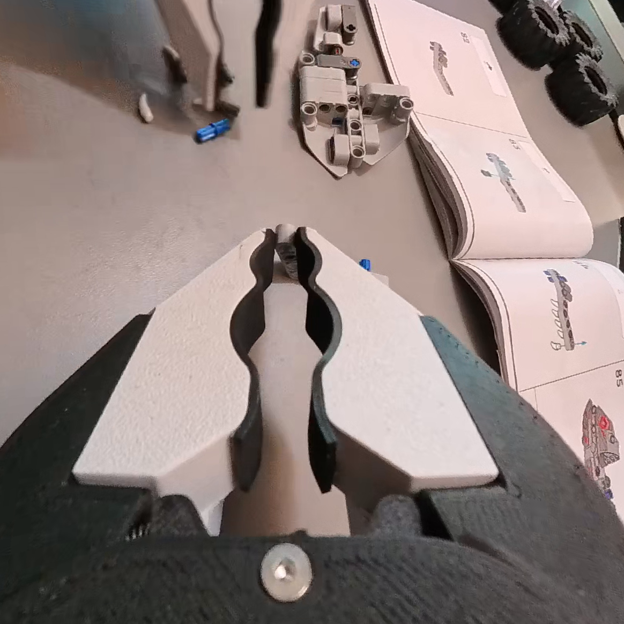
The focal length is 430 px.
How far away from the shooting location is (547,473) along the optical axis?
69 mm

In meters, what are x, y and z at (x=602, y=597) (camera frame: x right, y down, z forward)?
(0.034, 0.033, 0.057)

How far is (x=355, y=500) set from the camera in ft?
0.26

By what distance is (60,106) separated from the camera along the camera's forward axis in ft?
0.47

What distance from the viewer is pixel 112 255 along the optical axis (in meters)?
0.14

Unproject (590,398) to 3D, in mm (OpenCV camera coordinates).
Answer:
(146, 43, 245)

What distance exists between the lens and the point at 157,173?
156 mm

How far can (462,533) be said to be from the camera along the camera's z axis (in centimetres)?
6.2

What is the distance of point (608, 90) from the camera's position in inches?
14.17

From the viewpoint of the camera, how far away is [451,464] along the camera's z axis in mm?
69

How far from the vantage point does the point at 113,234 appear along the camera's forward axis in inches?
5.58

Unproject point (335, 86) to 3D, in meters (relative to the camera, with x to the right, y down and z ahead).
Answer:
(0.011, -0.110, 0.200)
